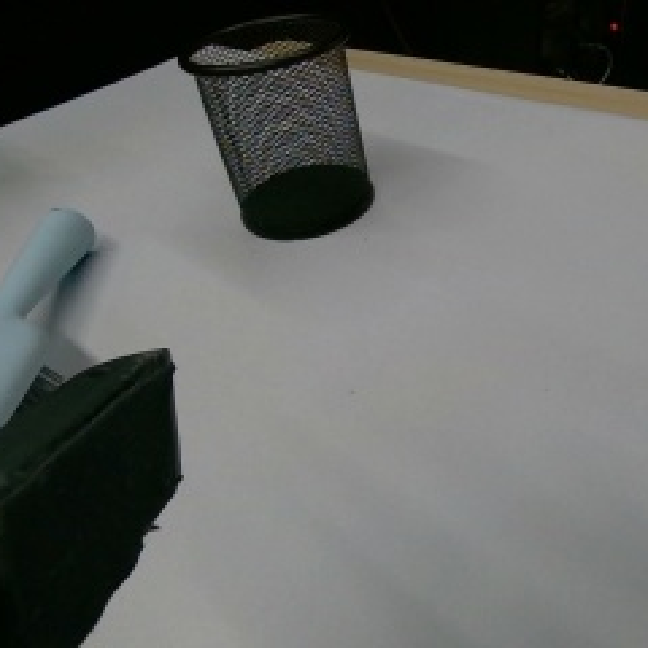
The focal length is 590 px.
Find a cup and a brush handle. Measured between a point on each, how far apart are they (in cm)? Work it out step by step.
Cup: at (268, 66), depth ≈ 27.3 cm
Brush handle: at (60, 241), depth ≈ 32.5 cm
Gap in the image plane ≈ 14.8 cm
Depth gap = 32.5 − 27.3 = 5.2 cm
Straight-line distance = √(gap in the image plane² + depth gap²) = √(14.8² + 5.2²) = 15.7 cm
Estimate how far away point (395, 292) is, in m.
0.288
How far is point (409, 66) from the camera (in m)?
0.600
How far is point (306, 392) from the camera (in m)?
0.247
